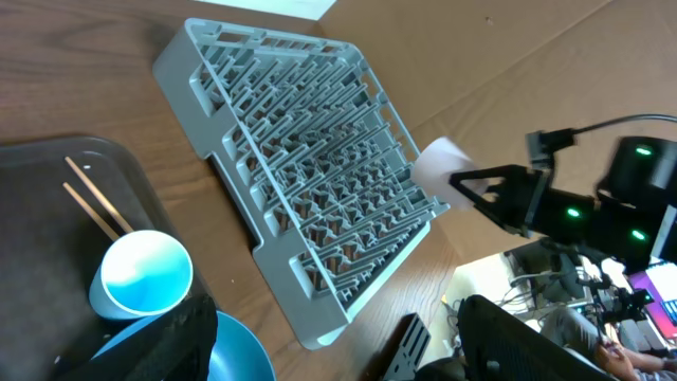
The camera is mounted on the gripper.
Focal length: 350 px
Which lateral direction increases the gripper's distance from the brown serving tray @ (x=55, y=243)? -> right
What is the camera-frame offset (left/right, up/down, forward/back) of the large blue dish @ (x=240, y=363) relative to the brown serving tray @ (x=55, y=243)? In millimeters, please. Roughly is fine. Count left and down and forward as positive. -> -164, +146, +59
Given a maximum fingertip travel of 700 mm, is the light-blue cup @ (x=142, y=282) within reach of the gripper? Write 1 for yes and 0 for no. -> 1
